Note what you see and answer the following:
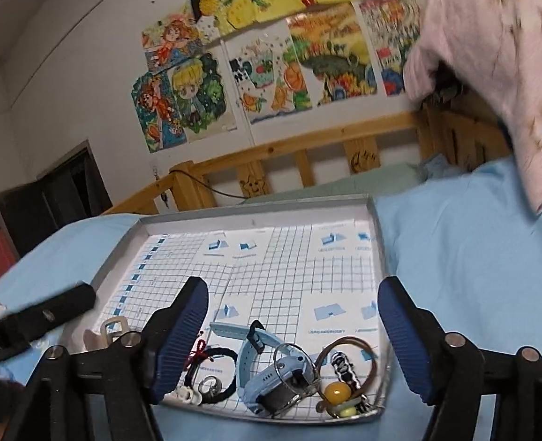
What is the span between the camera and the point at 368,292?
0.25m

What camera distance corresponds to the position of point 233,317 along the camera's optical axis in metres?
0.27

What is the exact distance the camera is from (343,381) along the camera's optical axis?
18.4 centimetres

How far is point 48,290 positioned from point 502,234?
1.913 feet

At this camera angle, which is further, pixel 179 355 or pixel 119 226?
pixel 119 226

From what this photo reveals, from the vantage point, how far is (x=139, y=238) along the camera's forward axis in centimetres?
42.2

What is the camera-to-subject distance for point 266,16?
89.1cm

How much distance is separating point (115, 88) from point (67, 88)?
492 millimetres

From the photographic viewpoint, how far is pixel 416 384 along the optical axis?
0.07 meters

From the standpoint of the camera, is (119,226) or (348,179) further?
(348,179)

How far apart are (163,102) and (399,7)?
41.89 inches

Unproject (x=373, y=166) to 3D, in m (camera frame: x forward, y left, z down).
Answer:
(0.982, -0.370, -0.195)

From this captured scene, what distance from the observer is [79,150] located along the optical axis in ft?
4.86

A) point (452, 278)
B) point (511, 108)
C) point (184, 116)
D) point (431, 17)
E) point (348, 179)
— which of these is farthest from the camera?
point (184, 116)

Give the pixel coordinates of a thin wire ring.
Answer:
[294,368]

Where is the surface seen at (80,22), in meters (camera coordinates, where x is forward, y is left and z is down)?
(1.091, 1.130, -1.108)

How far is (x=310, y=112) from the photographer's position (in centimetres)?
102.2

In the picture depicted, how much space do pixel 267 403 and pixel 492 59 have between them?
43.6 cm
